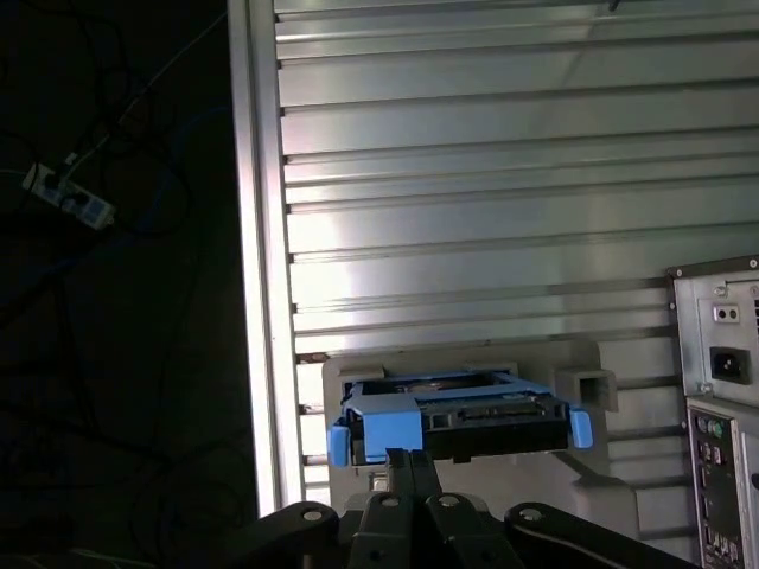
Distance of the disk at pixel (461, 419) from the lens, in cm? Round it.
Looks like 22 cm.

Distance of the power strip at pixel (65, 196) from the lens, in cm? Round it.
Looks like 118 cm.

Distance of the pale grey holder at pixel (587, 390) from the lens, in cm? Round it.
Looks like 34 cm.

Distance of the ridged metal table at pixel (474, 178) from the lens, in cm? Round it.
Looks like 38 cm.

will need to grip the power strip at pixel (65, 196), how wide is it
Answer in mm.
Just about 72 mm.

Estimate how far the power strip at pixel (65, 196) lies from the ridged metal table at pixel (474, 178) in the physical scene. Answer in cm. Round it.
120 cm

